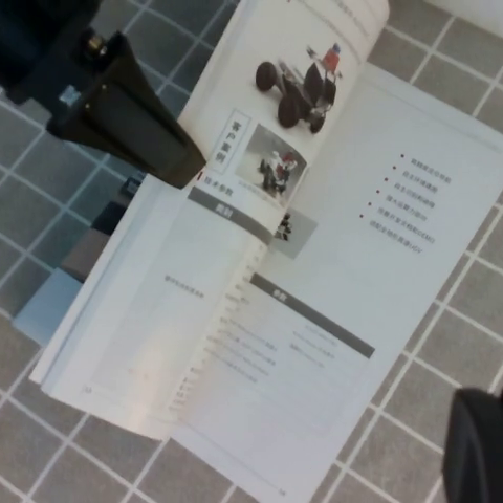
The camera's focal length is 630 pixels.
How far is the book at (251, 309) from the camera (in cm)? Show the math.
Physical size ~ 28.6 cm
Edges: (178, 441), (385, 72)
Apparent size = sqrt((385 - 178)**2 + (441 - 72)**2) = 423 px
Depth = focal length * physical size / apparent size = 630 * 28.6 / 423 = 42.6 cm
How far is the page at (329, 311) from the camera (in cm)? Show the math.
Physical size ~ 28.7 cm
Edges: (232, 480), (448, 107)
Apparent size = sqrt((448 - 232)**2 + (480 - 107)**2) = 431 px
Depth = focal length * physical size / apparent size = 630 * 28.7 / 431 = 42.0 cm
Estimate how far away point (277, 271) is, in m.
0.405
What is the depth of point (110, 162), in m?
0.431
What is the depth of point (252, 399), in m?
0.384
